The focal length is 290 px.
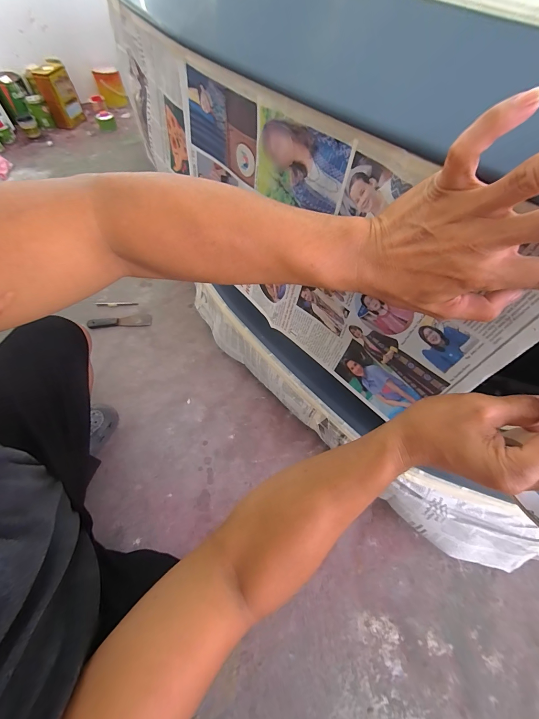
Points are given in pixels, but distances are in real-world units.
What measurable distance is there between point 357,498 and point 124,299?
102.1cm

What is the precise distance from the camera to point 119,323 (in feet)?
3.147

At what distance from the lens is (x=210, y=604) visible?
236 mm

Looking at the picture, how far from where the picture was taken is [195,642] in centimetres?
21.4

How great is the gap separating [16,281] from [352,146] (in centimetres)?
29.1

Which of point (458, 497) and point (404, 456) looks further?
point (458, 497)

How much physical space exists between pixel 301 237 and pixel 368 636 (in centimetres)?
76.3

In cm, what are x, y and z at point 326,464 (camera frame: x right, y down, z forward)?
(5.6, 10.3, 28.3)

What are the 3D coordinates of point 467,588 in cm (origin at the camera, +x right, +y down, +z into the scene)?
(42.6, 49.2, 62.3)

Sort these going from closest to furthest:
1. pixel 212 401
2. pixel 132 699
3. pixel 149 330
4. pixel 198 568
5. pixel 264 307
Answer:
1. pixel 132 699
2. pixel 198 568
3. pixel 264 307
4. pixel 212 401
5. pixel 149 330

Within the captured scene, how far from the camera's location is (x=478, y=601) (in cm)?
61.1

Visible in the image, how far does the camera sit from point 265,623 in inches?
23.19

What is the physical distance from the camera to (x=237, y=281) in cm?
25.4

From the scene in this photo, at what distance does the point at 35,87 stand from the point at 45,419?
2.129 meters

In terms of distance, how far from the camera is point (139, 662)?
19.8 cm

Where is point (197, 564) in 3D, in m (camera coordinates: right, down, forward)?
(-0.068, 0.192, 0.271)

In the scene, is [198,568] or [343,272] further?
[198,568]

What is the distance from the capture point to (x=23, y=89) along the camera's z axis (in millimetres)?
1611

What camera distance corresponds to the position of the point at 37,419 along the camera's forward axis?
483 millimetres

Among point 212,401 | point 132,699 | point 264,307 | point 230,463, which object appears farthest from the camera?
point 212,401

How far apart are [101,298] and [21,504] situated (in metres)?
0.901

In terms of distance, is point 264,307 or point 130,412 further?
point 130,412

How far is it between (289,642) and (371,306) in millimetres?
672
